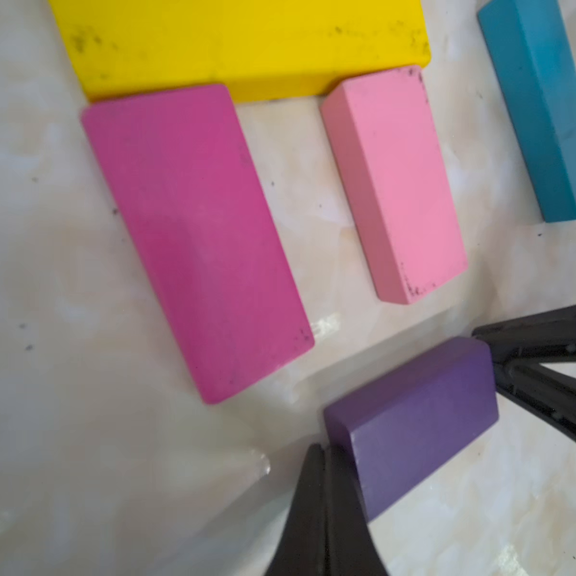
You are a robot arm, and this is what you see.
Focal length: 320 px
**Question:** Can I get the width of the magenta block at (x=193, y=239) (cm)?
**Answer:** 2.7cm

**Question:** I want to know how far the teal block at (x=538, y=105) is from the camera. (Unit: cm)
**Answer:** 12.6cm

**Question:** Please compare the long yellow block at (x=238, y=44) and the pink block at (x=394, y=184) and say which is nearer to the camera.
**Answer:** The long yellow block

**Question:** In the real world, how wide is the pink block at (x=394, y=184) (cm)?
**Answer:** 3.1cm

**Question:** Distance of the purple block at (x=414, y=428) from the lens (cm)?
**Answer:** 9.0cm

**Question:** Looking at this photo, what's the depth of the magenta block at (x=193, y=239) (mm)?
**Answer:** 66mm

